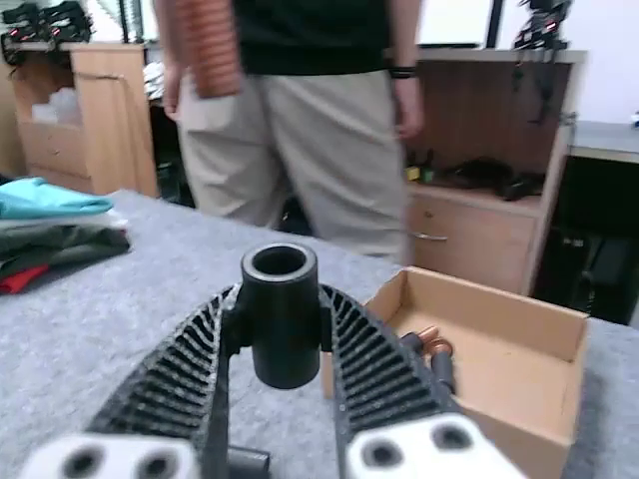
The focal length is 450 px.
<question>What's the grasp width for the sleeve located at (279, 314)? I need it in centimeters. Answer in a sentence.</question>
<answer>To fit around the sleeve located at (279, 314), the fingers should spread 2.0 centimeters.</answer>
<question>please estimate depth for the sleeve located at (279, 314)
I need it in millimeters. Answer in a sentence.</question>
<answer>From the lens, the sleeve located at (279, 314) is about 116 millimeters away.</answer>
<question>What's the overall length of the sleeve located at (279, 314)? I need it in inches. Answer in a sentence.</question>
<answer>Measured along its longest side, the sleeve located at (279, 314) is about 1.7 inches.</answer>
